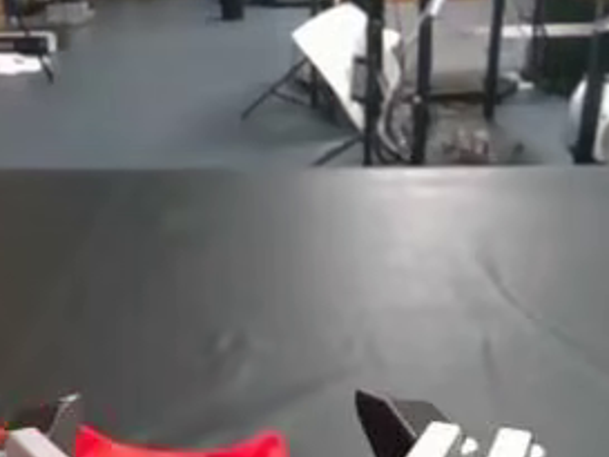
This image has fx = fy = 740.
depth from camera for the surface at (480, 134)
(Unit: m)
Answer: 3.011 m.
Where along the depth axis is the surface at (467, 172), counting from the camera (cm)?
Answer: 60.9 cm.
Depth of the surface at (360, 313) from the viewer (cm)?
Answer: 42.4 cm.
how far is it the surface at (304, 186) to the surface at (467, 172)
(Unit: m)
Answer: 0.131 m.
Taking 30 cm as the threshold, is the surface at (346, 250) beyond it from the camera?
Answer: Yes.
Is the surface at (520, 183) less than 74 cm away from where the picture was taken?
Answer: Yes.
